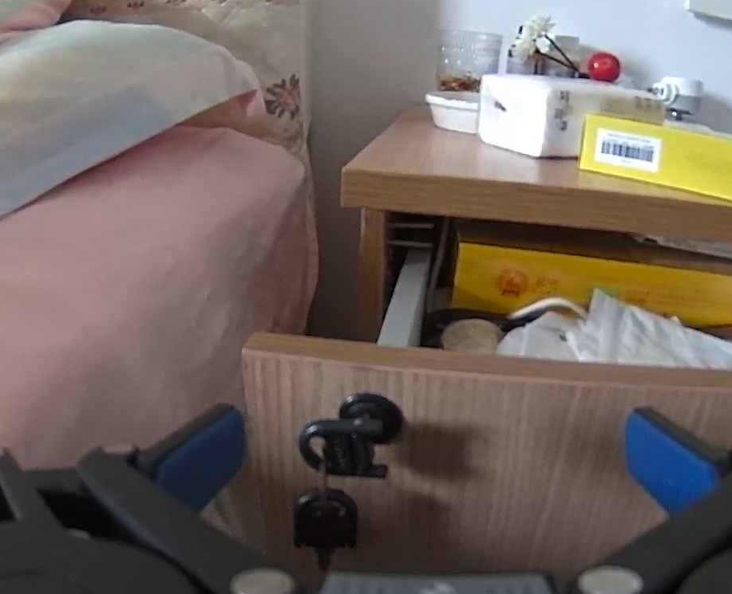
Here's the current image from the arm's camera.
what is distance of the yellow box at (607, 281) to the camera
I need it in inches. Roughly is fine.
16 inches
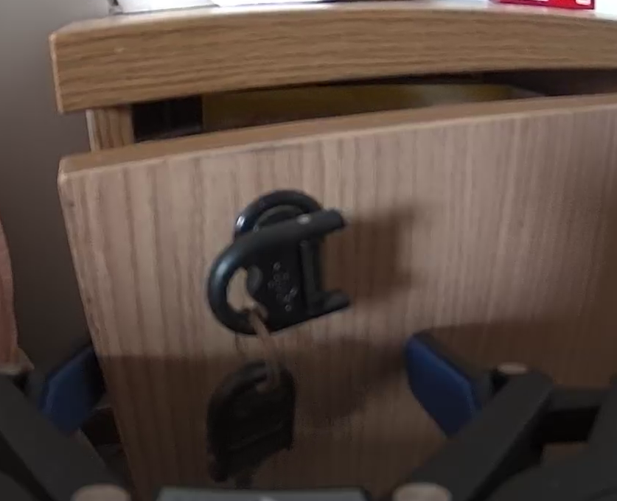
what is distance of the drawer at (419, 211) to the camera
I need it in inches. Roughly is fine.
5 inches
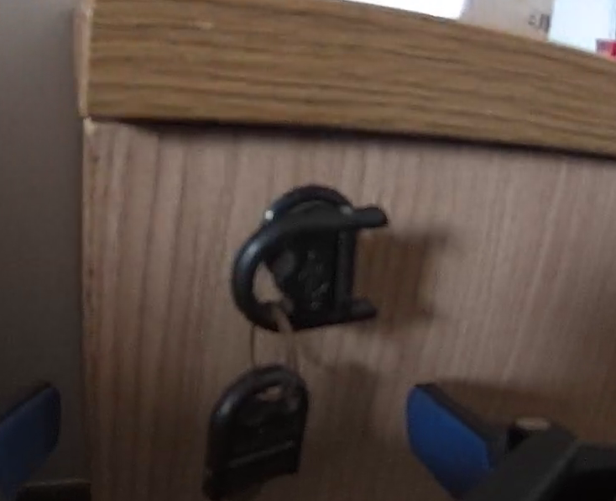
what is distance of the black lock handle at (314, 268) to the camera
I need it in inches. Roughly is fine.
5 inches
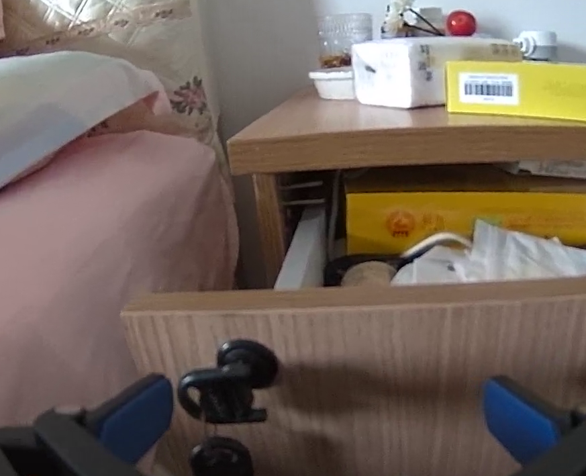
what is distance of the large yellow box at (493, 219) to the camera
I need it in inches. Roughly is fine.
14 inches
